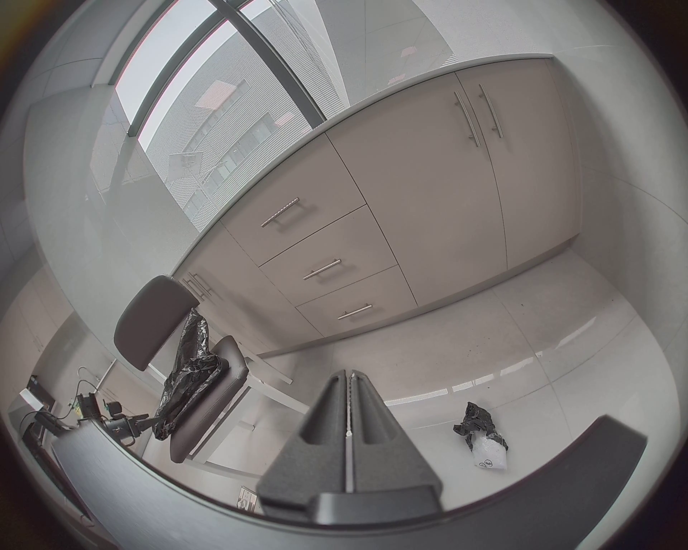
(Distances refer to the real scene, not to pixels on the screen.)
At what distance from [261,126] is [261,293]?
890mm

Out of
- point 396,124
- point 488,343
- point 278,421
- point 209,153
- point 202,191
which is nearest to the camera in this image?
point 396,124

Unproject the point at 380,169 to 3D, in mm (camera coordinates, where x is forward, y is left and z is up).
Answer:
(432, -94, 272)

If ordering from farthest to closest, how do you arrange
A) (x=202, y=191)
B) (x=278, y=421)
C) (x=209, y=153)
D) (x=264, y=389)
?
1. (x=202, y=191)
2. (x=209, y=153)
3. (x=278, y=421)
4. (x=264, y=389)

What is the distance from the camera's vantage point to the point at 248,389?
1.339ft

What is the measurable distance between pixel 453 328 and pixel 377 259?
0.418 m

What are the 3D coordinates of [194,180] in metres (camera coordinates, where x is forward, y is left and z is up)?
(0.967, 1.027, 0.656)

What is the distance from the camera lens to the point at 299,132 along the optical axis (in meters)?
0.808

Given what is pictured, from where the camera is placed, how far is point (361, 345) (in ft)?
2.793

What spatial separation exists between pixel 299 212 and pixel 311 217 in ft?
0.126

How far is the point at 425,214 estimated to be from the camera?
488 mm

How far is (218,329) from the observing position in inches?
25.66

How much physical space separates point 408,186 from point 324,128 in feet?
0.851

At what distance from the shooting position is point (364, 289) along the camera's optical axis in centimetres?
66.5

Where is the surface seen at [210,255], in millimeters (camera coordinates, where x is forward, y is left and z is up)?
(641, 537, 80)

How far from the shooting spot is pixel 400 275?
615 mm

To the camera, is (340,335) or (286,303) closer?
(286,303)

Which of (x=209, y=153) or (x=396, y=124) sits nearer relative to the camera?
(x=396, y=124)

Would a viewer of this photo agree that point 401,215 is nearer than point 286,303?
Yes

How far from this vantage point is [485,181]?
404mm

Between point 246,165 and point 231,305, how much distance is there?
0.799 metres

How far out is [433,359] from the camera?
606mm

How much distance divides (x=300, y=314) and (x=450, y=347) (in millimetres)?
612
